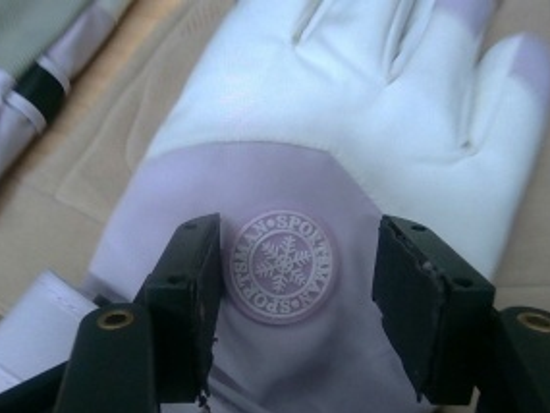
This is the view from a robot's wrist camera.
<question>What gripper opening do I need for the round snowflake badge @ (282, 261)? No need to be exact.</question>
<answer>24 mm.</answer>
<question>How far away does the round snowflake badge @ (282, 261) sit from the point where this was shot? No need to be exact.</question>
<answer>99 mm.</answer>
